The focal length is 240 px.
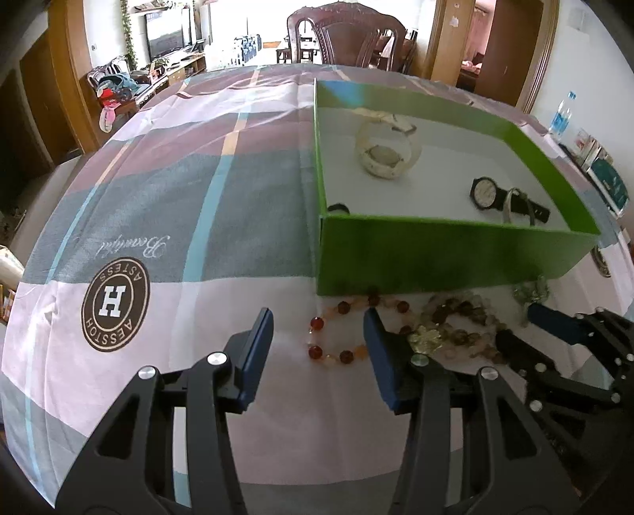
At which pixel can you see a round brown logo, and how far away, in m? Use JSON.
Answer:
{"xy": [115, 303], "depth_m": 0.136}

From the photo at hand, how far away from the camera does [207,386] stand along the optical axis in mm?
61

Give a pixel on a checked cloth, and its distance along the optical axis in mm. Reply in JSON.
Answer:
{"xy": [159, 190], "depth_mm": 207}

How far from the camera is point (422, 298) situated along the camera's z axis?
152 millimetres

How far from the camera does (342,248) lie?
0.357 feet

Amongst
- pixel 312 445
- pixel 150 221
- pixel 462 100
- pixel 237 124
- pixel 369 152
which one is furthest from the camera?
pixel 462 100

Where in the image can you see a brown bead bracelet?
(460, 325)

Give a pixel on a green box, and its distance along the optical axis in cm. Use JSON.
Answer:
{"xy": [444, 254], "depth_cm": 11.4}

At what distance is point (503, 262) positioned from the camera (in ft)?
0.41

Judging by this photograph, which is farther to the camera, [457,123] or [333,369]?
[457,123]

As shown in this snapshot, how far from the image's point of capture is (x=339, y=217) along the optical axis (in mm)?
93

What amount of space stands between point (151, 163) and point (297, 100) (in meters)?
0.24

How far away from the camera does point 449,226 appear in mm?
96

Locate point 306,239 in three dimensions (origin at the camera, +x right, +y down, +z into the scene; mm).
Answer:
(-8, -9, 176)

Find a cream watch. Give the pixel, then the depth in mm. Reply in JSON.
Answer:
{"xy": [386, 153], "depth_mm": 203}

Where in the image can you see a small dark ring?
(339, 208)

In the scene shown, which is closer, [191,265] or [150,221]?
[191,265]

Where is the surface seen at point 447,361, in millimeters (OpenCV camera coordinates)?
(83, 70, 127)

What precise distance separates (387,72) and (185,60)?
4277 millimetres

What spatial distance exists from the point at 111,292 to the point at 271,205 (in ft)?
0.51

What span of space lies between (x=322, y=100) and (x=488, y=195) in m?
0.20

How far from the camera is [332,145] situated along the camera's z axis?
0.812 feet

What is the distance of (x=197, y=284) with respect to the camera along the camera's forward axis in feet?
0.50
